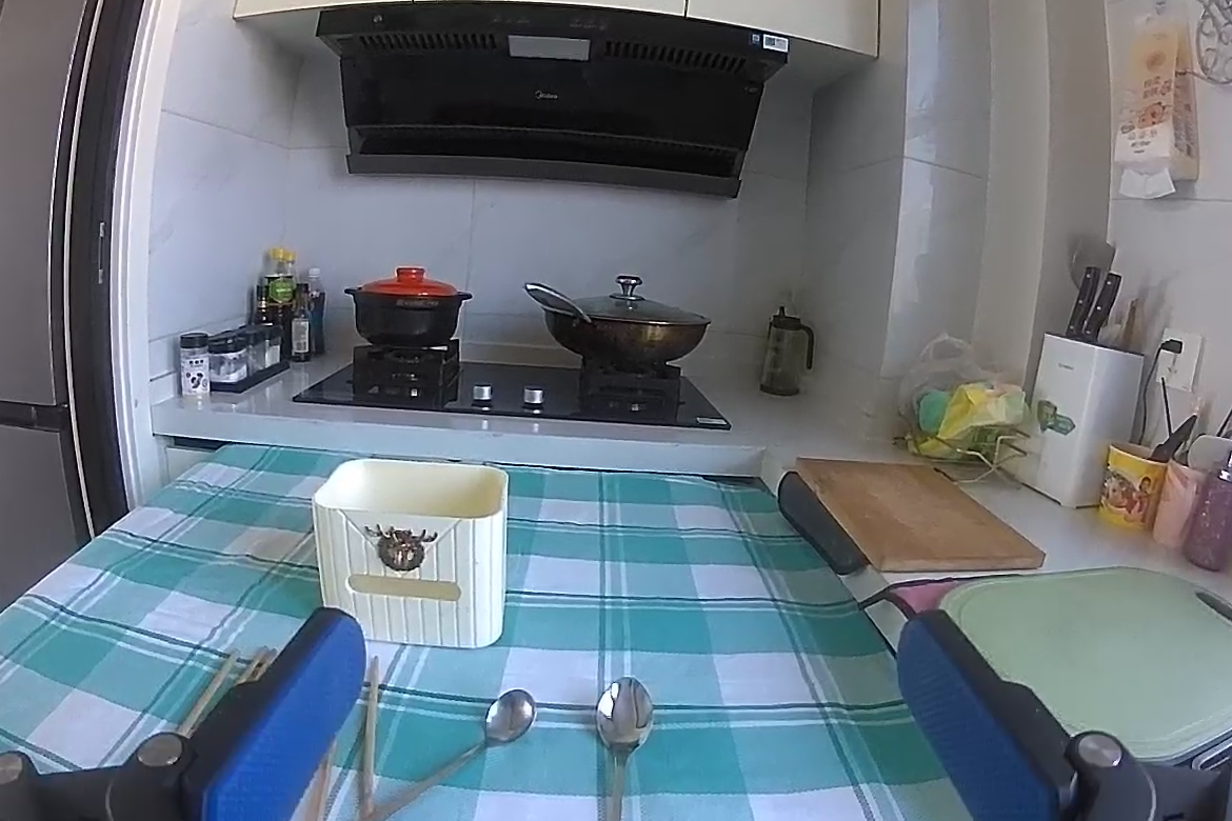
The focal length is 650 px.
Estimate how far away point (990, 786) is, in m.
0.073
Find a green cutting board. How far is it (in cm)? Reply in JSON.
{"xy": [1128, 654], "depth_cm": 41.3}
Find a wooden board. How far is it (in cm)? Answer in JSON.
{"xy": [906, 516], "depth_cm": 69.3}
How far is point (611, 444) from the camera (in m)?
0.973
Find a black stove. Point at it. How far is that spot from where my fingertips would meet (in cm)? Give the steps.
Where the fingertips would meet: pixel (634, 598), depth: about 12.9 cm
Black stove: pixel (385, 378), depth: about 114.5 cm
Forward = object depth - fingertip depth = 114.5 - 12.9 = 101.6 cm
Right of the fingertips: about -45.2 cm
Down from the fingertips: about -11.4 cm
Distance = sqrt(forward^2 + right^2 + down^2) = sqrt(101.6^2 + (-45.2)^2 + (-11.4)^2) = 111.8 cm
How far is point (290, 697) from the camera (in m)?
0.087
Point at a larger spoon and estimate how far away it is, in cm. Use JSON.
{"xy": [509, 720], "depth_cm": 42.0}
